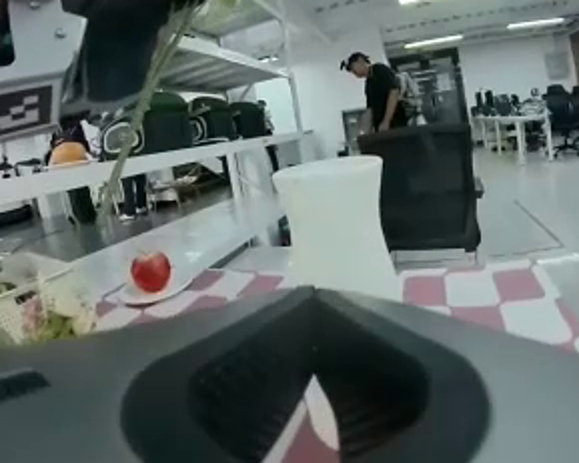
[request] For this image, determine the depth of the spot at pixel x=481, y=31. (Unit: cm)
[reply] 381
[request] Depth estimate for the spot at pixel x=73, y=7, please. (Unit: cm)
[reply] 13
[request] Give the depth of the spot at pixel x=241, y=189 relative to the camera. (Unit: cm)
[reply] 236
[request] The spot at pixel x=177, y=299 is how far from the camera? (Unit: cm)
[reply] 57
[request] Range to the spot at pixel x=235, y=155? (Unit: cm)
[reply] 228
[request] How far from the camera would you say the spot at pixel x=545, y=217 is? (Unit: cm)
[reply] 207
[request] At what distance from the camera does the spot at pixel x=505, y=187 appear? (Unit: cm)
[reply] 298
